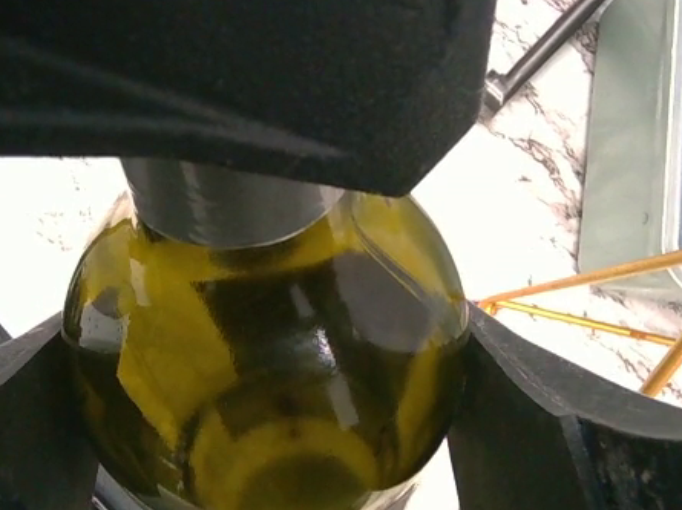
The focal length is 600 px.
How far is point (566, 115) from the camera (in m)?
0.384
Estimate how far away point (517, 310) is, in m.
0.357
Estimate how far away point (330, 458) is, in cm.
9.5
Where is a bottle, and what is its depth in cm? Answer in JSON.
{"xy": [264, 328], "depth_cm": 9.1}
